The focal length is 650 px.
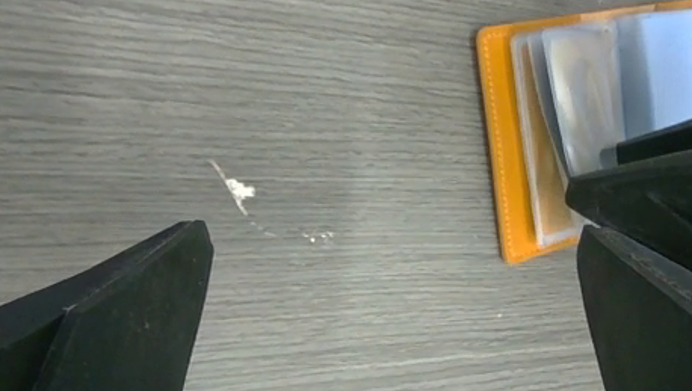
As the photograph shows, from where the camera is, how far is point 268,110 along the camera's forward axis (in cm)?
24.5

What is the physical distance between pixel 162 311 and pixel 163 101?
123mm

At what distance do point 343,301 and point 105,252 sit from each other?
0.297 ft

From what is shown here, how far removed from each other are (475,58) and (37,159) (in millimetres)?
169

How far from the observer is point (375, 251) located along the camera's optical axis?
266 mm

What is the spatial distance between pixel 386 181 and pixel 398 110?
29 millimetres

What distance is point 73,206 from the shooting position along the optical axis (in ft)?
0.745

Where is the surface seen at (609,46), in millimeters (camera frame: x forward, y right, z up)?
(282, 119, 67)

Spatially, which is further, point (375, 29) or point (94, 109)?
point (375, 29)

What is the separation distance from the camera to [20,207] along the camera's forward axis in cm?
22.2

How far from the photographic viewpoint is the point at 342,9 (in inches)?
9.81

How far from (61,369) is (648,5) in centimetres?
30.1

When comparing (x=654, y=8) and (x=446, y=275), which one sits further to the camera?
(x=654, y=8)

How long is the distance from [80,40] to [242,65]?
0.176 feet

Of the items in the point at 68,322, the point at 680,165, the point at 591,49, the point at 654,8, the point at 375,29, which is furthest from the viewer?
the point at 654,8

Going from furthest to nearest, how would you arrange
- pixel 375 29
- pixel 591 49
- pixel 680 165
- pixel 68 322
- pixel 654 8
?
pixel 654 8 → pixel 591 49 → pixel 375 29 → pixel 680 165 → pixel 68 322

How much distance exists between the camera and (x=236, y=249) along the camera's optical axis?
247 mm

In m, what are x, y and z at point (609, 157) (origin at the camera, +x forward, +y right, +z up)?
(0.277, 0.116, 0.017)

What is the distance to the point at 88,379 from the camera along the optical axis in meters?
0.097

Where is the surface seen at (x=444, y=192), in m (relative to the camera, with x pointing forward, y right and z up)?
(0.274, 0.042, 0.001)

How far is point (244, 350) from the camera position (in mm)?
253

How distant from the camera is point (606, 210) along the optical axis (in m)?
0.250

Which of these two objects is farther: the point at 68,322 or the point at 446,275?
the point at 446,275
